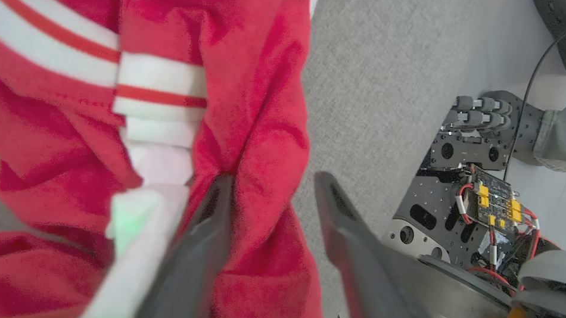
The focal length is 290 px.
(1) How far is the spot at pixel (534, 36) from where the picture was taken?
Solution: 67.6cm
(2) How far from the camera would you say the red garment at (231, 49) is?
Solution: 9.4cm
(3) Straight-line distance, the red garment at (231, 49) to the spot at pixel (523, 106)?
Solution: 73.3cm
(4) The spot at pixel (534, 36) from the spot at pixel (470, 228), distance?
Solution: 55.0cm
